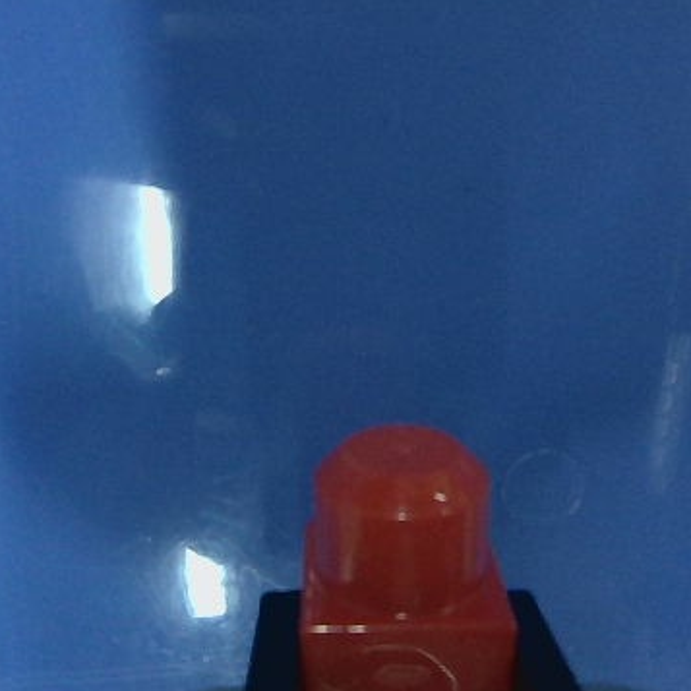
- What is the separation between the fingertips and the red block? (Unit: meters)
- 0.036 meters
